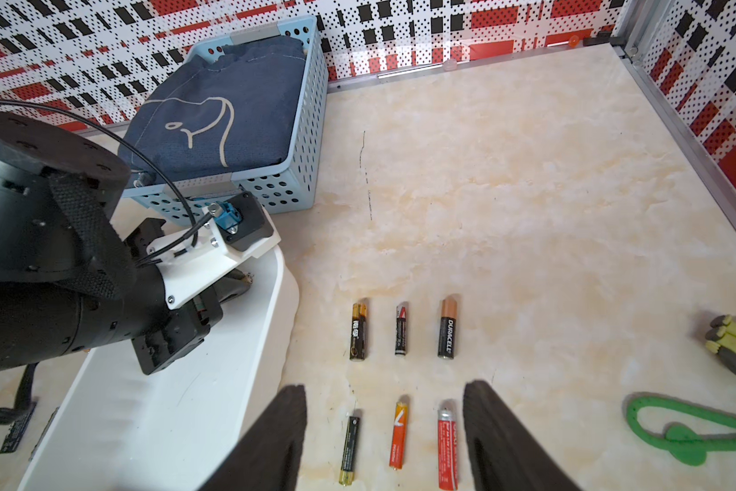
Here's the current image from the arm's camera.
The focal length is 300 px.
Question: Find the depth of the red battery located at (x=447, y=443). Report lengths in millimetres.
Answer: 235 mm

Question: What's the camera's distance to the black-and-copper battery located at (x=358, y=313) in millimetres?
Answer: 293 mm

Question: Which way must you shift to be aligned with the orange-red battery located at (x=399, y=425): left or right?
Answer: Right

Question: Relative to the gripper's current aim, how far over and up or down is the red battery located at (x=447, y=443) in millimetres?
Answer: Right: 51 mm / down: 154 mm

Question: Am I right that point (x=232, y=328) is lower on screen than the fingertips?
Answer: No

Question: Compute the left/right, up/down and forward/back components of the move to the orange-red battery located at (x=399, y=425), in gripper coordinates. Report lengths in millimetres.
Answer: Right: 14 mm / down: 150 mm / forward: 92 mm

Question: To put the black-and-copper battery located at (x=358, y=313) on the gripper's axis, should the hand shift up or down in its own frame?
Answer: Down

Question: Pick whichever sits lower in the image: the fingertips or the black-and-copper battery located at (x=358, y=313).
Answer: The fingertips

